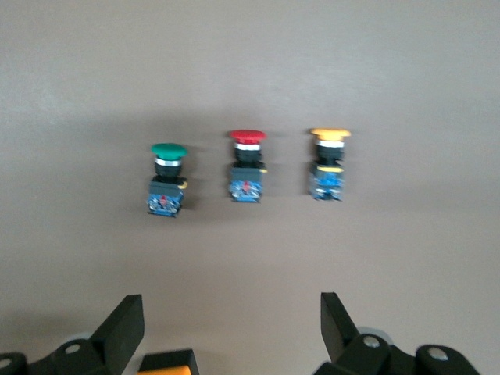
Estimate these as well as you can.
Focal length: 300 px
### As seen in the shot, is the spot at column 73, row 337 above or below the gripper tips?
below

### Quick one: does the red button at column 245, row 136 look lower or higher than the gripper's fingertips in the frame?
higher

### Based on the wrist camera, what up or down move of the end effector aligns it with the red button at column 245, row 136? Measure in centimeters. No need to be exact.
up: 10 centimeters

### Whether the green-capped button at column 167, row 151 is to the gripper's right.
no

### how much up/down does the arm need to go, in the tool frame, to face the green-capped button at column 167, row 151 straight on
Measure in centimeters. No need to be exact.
up: 8 centimeters

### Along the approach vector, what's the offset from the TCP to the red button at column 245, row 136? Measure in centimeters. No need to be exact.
approx. 16 centimeters

